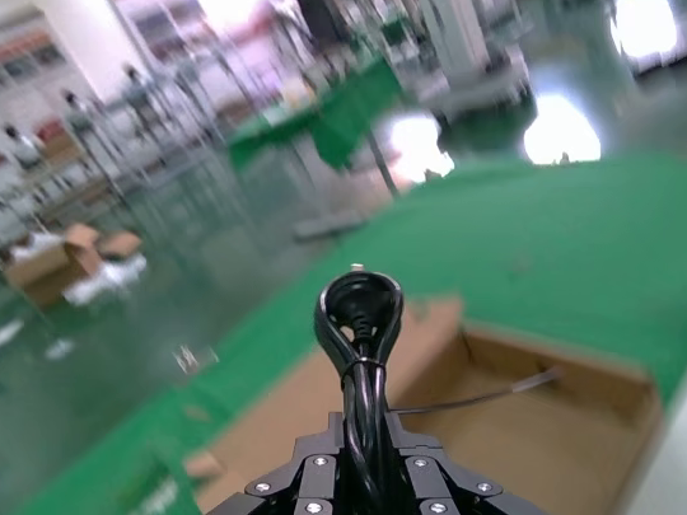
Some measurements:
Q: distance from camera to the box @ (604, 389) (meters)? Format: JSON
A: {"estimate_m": 0.39}
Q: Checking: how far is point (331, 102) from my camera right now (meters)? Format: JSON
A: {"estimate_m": 2.49}
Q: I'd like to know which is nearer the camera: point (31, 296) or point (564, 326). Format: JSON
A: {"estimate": "point (564, 326)"}
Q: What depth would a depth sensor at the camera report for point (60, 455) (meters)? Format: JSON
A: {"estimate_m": 2.22}
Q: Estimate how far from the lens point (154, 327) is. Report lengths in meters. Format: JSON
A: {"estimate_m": 2.91}
